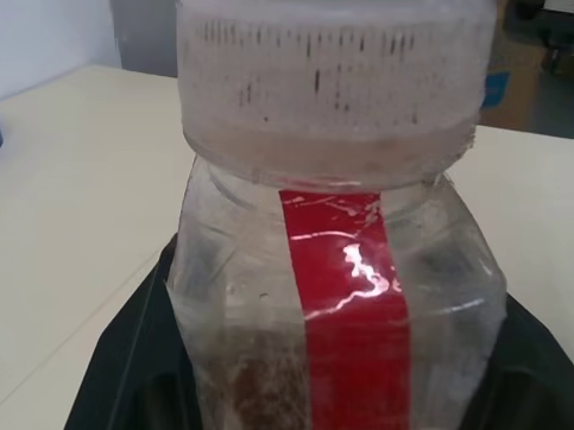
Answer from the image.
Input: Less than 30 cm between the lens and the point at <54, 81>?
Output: Nope
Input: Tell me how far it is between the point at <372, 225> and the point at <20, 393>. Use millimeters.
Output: The distance is about 268 mm.
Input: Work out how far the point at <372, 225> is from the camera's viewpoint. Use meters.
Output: Roughly 0.062 m.
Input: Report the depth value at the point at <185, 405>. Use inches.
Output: 2.4 in, roughly.
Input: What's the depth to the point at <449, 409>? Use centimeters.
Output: I'd say 6.3 cm.
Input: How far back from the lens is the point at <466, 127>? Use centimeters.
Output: 6.3 cm or so.
